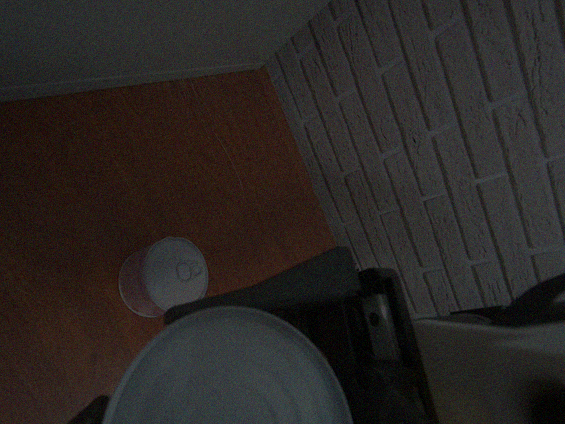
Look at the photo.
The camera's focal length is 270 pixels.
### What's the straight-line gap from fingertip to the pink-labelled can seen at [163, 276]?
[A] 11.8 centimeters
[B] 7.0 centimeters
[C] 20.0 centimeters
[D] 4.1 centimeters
[C] 20.0 centimeters

